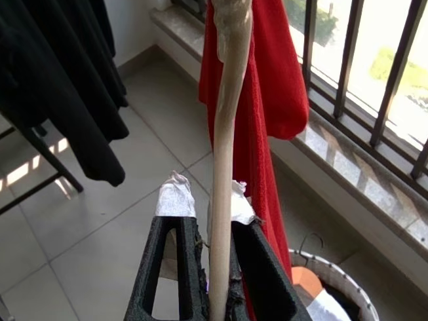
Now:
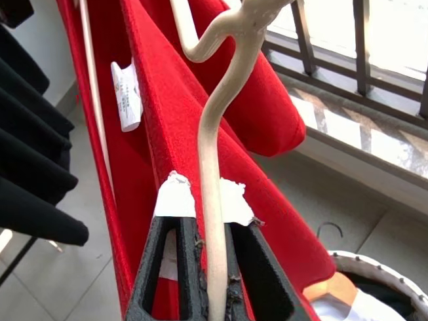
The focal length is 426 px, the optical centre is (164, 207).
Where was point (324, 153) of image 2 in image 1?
[324, 186]
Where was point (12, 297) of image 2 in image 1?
[12, 224]
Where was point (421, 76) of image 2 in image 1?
[419, 147]
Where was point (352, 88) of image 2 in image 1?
[366, 139]
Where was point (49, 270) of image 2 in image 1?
[53, 212]
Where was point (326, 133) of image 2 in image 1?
[332, 166]
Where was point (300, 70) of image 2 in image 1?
[330, 112]
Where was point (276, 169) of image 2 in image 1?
[279, 190]
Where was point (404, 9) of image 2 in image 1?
[425, 89]
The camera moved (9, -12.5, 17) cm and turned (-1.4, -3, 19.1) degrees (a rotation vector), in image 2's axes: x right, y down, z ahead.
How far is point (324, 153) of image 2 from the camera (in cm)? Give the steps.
Match in image 1: (324, 186)
Lens distortion: small
Without the rotation = (324, 186) rotated by (1.4, 3, -19.1) degrees = (332, 119)
Shift in y = 119 - 153 = -34 px
Pixels from centre = 119 - 207 = -88 px
Depth = (focal length * move down - pixels from centre * move ahead) / shift = (426 * (-12.5) - (-88) * 17) / (-34) = (-5325 - (-1496)) / (-34) = -3829 / (-34) = 112.6 cm
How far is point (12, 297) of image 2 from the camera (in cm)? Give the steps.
Match in image 1: (12, 224)
Lens distortion: small
Without the rotation = (12, 224) rotated by (1.4, 3, -19.1) degrees = (48, 258)
Shift in y = 258 - 297 = -39 px
Pixels from centre = 258 - 207 = 51 px
Depth = (focal length * move down - pixels from centre * move ahead) / shift = (426 * (-12.5) - 51 * 17) / (-39) = (-5325 - 867) / (-39) = -6192 / (-39) = 158.8 cm
